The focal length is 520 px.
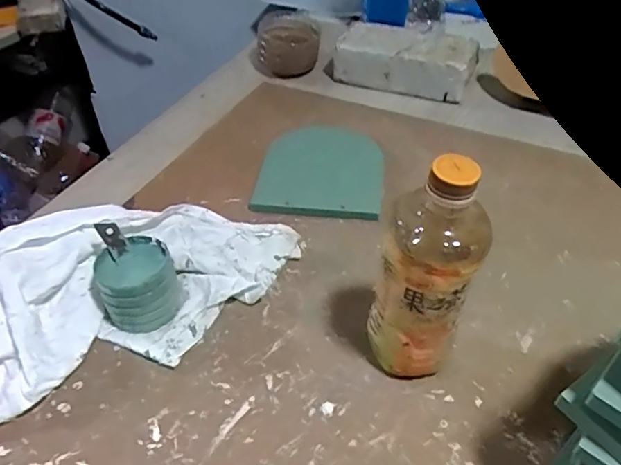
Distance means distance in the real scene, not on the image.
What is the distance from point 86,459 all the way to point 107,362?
86mm

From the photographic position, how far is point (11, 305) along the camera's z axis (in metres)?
0.434

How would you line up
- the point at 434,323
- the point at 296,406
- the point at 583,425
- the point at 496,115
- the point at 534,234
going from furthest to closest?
the point at 496,115, the point at 534,234, the point at 296,406, the point at 434,323, the point at 583,425

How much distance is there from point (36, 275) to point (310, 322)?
0.250 m

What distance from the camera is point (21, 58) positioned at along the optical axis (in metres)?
1.175

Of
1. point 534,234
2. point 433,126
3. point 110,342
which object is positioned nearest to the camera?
point 110,342

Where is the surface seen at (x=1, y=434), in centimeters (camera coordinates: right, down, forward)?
(-24.5, 16.0, 41.4)

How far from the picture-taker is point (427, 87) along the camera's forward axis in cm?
79.2

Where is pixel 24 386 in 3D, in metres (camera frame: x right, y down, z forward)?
(-0.225, 0.122, 0.412)

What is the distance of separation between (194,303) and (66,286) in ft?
0.376

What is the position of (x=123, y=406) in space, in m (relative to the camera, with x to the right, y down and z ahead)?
(-0.154, 0.143, 0.430)

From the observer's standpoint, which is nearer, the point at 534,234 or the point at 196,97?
the point at 534,234

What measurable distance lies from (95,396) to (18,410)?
2.24 inches

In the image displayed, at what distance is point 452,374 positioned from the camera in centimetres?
45.2

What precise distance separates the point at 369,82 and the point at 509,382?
52.2 centimetres

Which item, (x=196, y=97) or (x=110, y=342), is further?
(x=196, y=97)

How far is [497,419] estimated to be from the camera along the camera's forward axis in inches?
16.67

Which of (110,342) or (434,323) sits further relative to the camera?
(110,342)

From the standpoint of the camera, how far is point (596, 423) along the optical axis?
0.944ft

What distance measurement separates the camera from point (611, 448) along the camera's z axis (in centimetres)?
28.3

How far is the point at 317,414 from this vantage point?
0.423 meters

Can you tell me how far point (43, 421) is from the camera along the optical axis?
422 mm

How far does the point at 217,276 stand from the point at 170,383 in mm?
109
